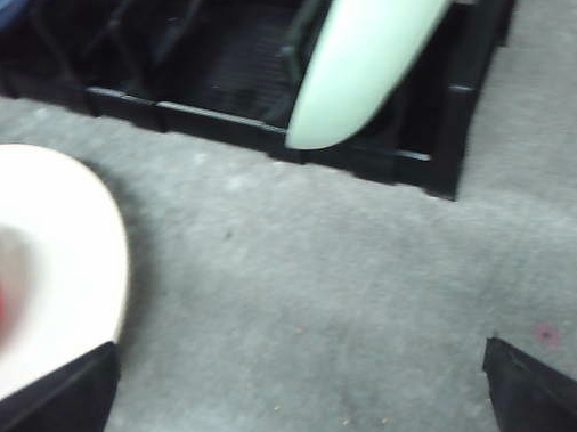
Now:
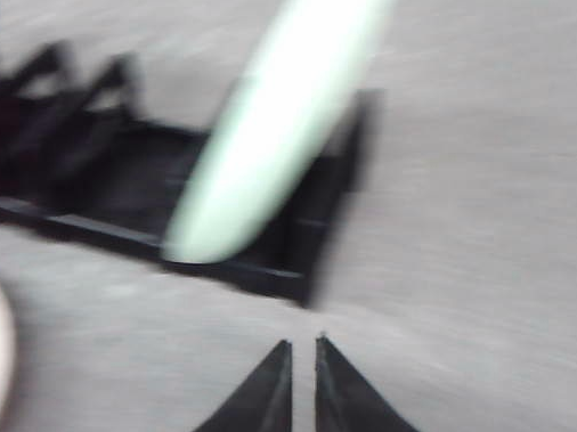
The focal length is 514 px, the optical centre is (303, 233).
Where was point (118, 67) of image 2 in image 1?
out of view
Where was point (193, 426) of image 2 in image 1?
[322, 330]
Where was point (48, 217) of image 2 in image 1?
[145, 104]
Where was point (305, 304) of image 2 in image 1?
[448, 193]
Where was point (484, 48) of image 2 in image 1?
out of view
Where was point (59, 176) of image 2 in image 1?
[152, 54]
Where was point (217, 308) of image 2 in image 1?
[338, 199]
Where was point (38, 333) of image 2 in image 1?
[151, 230]
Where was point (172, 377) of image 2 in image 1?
[295, 277]
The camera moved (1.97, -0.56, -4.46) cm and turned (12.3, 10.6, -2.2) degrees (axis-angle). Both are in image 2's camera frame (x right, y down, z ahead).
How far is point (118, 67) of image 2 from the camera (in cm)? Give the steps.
Match in image 1: out of view, so can't triangulate
Depth by eye ≈ 34.2 cm
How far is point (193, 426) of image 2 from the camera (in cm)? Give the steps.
Match in image 1: (322, 330)
Lens distortion: small
Corrected for the turn = (322, 330) rotated by (-12.3, -10.6, 2.2) degrees = (218, 452)
Parallax in y = 452 - 426 = 26 px
Pixels from centre = 452 - 233 = 219 px
Depth = (focal length * move down - pixels from centre * move ahead) / parallax = (514 * (-0.56) - 219 * (-4.46)) / 26 = (-287.84 - (-976.74)) / 26 = 688.9 / 26 = 26.5 cm
